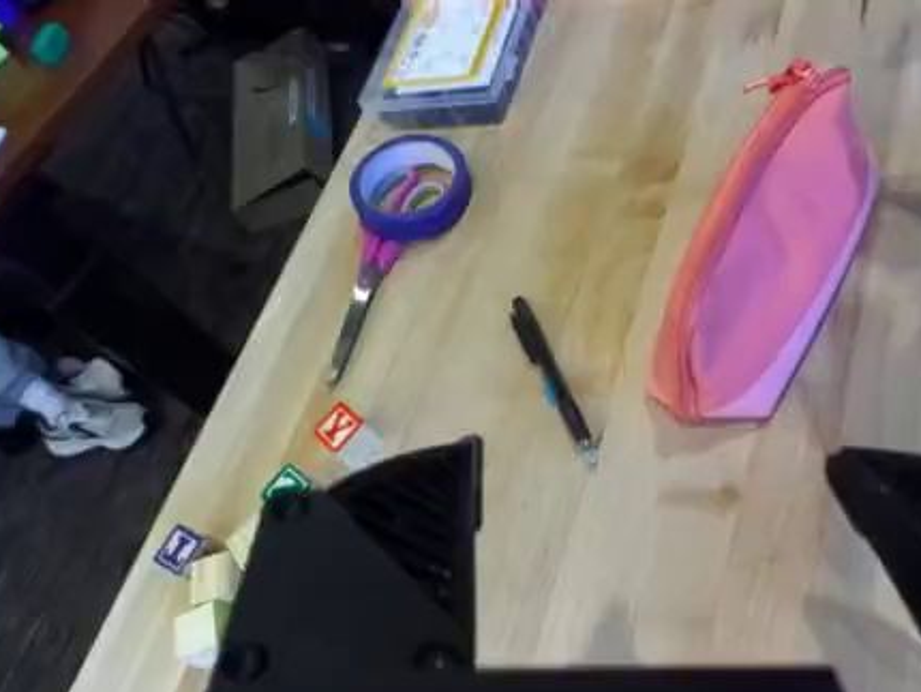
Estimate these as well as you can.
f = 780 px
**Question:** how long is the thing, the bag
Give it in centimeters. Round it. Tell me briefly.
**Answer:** Looks like 22 centimetres.

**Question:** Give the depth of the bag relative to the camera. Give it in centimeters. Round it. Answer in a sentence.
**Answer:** The bag sits about 43 centimetres away.

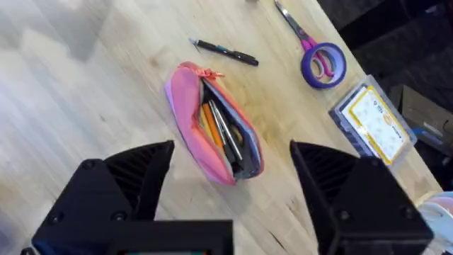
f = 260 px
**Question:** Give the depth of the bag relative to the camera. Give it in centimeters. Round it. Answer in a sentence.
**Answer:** The bag sits about 39 centimetres away.

